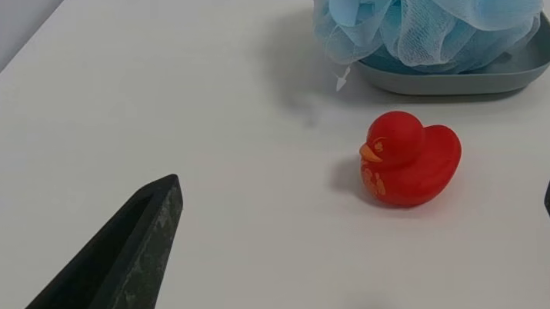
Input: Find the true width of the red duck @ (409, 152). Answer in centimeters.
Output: 4.4 cm
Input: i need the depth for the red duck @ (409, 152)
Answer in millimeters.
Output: 231 mm
